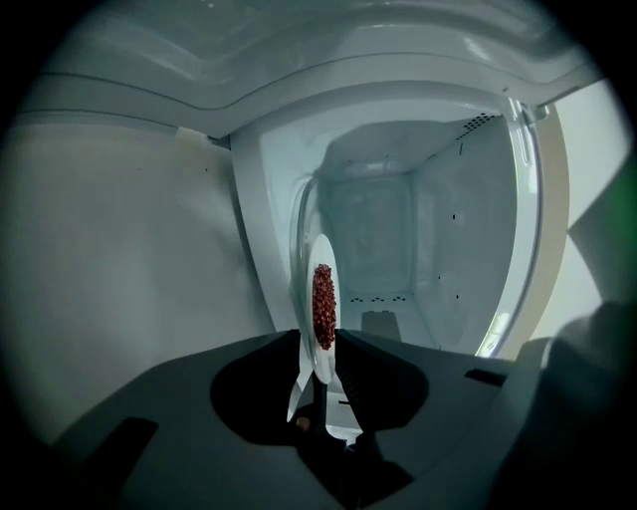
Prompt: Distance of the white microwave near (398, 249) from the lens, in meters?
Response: 0.317

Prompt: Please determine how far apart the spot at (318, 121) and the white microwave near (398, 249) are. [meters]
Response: 0.307

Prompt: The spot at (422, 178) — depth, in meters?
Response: 0.218

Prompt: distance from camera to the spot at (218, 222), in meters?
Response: 0.109

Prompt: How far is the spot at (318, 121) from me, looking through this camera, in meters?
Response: 0.080

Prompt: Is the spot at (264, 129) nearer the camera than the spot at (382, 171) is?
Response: Yes.

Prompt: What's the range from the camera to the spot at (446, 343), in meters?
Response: 0.171

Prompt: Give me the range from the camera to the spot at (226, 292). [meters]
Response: 0.114

